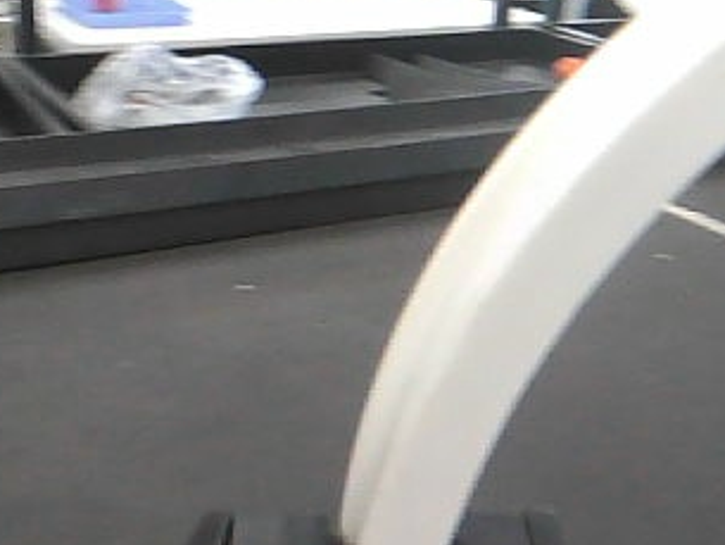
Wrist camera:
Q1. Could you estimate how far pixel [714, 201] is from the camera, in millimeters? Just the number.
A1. 1272

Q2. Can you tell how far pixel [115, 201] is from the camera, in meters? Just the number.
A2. 1.053

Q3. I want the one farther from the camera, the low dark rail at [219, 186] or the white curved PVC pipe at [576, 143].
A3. low dark rail

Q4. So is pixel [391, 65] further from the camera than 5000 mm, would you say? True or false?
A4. false

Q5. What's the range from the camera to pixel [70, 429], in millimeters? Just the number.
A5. 777

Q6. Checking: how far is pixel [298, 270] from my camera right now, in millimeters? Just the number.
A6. 1044

